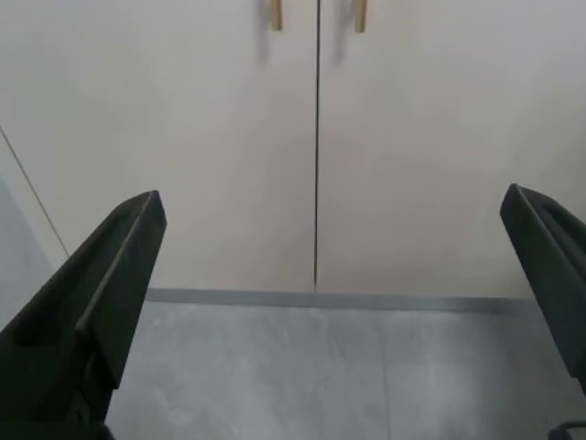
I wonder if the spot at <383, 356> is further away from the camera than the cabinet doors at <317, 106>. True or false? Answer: True
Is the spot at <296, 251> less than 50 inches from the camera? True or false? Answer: True
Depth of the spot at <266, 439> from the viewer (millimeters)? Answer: The depth is 728 millimeters.
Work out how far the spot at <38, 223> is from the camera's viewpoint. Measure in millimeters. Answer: 709 millimeters.
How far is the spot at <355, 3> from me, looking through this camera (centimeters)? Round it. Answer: The depth is 44 centimeters.
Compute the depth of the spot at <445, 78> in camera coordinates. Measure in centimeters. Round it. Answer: It's roughly 51 centimeters from the lens.
